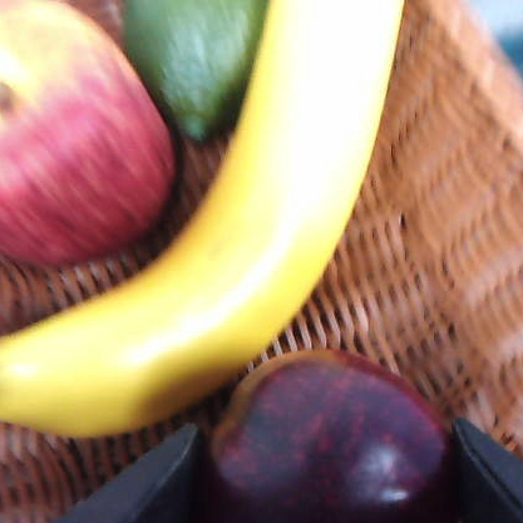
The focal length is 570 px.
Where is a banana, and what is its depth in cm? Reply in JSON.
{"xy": [231, 238], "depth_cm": 15.8}
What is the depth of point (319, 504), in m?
0.09
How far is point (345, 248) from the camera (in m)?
0.21
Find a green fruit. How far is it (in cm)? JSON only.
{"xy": [197, 57], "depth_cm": 17.5}
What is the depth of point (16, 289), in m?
0.19
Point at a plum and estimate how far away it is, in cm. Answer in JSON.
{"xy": [329, 475], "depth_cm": 9.4}
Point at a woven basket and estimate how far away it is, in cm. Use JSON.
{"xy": [519, 314], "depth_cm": 16.9}
